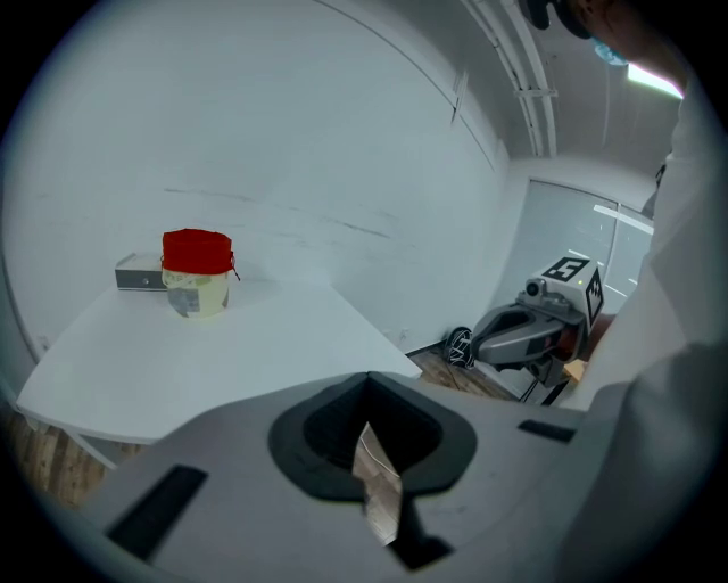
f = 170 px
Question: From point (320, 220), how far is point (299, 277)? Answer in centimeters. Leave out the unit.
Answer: 27.0

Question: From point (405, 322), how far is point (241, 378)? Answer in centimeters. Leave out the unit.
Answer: 128.0

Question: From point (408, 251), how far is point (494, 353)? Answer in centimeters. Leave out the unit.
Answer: 100.0

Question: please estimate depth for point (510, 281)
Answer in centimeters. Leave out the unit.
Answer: 168.0

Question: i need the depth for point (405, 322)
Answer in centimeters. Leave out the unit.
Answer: 139.8

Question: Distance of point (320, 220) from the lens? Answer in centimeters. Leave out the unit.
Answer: 69.7

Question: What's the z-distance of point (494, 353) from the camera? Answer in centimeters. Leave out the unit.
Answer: 14.1

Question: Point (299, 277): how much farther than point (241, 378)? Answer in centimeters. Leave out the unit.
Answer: 50.2

